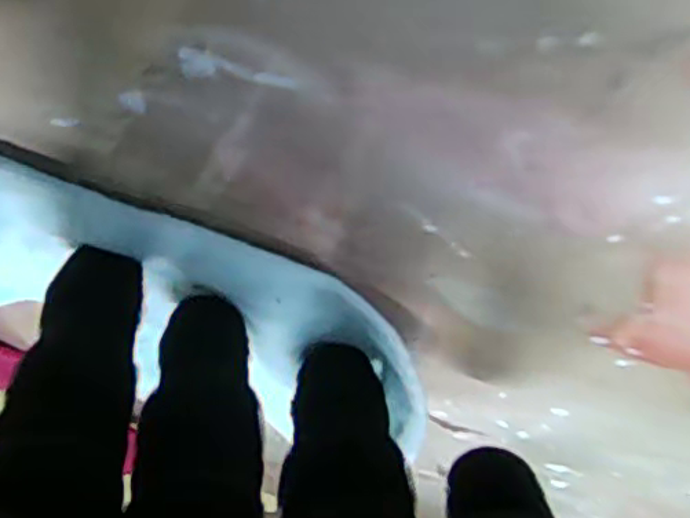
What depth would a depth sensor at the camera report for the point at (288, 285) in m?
0.143 meters
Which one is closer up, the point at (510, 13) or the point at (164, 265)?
The point at (510, 13)
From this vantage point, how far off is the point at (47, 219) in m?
0.137 meters
